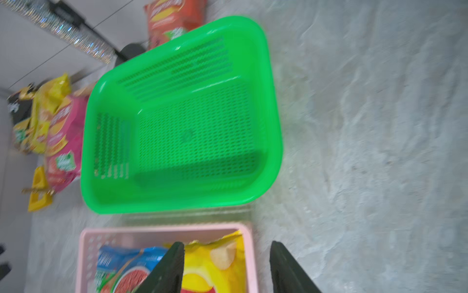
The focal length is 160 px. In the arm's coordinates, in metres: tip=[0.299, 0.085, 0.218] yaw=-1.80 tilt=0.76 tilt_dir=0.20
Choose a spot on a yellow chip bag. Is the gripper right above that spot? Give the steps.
Yellow chip bag: pixel (215, 260)
Spot straight below the gripper: (271, 211)
Offset right in the image ≈ -0.082 m
Offset up in the image ≈ -0.066 m
Image right, in the arm's axes = (cos(yaw), sin(yaw)) = (cos(-1.80), sin(-1.80)) = (-0.227, -0.974)
Image up, in the arm's axes = (-sin(yaw), cos(yaw)) = (0.974, -0.227)
Move = offset right * image right + offset up * image up = -0.082 * (-0.227, -0.974) + (-0.066) * (0.974, -0.227) = (-0.046, 0.095) m
Target = tip + move = (0.299, 0.085) + (-0.046, 0.095) = (0.253, 0.180) m
Length of the move = sqrt((-0.046)^2 + 0.095^2) = 0.106 m
Lined up (within 0.02 m)? 0.106 >= 0.02, so no
